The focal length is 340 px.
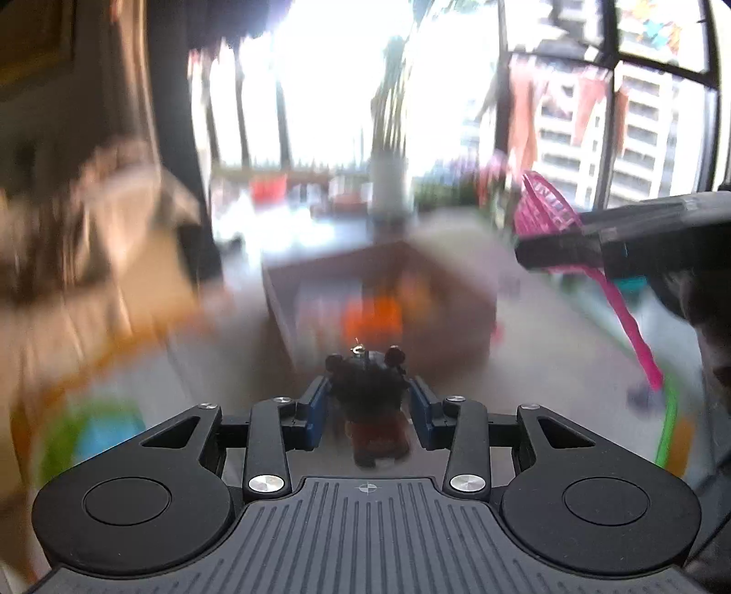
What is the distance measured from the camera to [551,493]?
52 millimetres

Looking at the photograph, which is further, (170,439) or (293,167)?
(293,167)

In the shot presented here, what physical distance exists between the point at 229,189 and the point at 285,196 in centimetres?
87.9

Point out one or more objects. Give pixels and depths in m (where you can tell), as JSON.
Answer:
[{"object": "open cardboard box", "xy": [379, 297]}, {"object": "dark-haired doll keychain", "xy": [368, 398], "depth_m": 0.137}]

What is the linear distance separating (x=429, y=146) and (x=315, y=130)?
45.21 inches

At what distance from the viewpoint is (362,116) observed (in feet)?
7.984

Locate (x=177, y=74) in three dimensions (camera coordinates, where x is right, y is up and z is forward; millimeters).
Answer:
(-768, 926, 1004)

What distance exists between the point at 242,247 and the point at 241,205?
1034mm

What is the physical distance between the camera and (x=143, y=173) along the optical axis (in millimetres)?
870

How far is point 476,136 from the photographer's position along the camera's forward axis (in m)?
1.938

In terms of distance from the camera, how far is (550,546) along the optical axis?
1.54 inches

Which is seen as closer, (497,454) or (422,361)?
(497,454)

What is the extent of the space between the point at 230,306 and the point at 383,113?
188.3 cm

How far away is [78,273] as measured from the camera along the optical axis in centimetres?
62.7

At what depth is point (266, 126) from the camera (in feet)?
9.785

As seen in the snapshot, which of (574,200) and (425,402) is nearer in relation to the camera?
(425,402)

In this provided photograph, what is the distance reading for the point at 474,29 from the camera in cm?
149.7

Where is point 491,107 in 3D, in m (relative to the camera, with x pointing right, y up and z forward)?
(0.769, 1.199, 1.764)
